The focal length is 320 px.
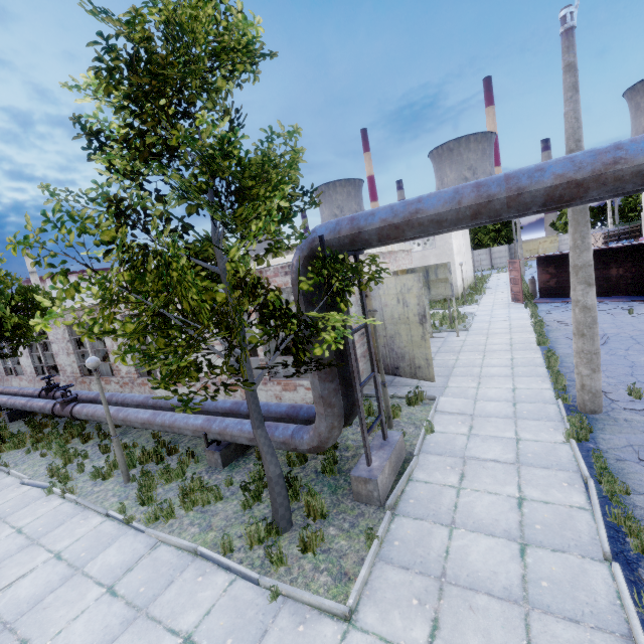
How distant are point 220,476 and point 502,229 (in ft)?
204

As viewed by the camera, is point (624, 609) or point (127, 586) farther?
point (127, 586)

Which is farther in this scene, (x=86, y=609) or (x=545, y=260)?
(x=545, y=260)

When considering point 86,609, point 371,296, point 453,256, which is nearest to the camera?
point 86,609

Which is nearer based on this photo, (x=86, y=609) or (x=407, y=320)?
(x=86, y=609)

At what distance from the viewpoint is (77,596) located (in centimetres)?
535

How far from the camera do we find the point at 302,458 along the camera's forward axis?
7.80 meters

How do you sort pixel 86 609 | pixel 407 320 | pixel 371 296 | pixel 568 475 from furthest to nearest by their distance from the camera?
pixel 371 296, pixel 407 320, pixel 568 475, pixel 86 609

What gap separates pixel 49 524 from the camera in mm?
7383

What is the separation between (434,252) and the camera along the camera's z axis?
28844 millimetres

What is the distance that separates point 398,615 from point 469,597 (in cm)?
96

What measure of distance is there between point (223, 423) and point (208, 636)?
4264 millimetres

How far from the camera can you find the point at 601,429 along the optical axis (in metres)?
7.23

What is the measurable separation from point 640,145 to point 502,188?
1324 mm

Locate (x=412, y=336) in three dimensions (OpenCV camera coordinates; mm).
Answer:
(3212, 520, 11484)

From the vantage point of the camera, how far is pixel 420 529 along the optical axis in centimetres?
544

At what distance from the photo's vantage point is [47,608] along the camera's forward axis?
17.1 ft

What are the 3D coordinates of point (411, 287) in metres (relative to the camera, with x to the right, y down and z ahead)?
(3.06, -1.19, 11.05)

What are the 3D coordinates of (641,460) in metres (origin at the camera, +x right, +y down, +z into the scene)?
(5.96, 2.58, 6.01)

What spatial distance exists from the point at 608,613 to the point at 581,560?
69cm

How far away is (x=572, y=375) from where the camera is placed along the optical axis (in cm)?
1010

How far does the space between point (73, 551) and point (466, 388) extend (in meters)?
10.8

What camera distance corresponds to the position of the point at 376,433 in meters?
8.38
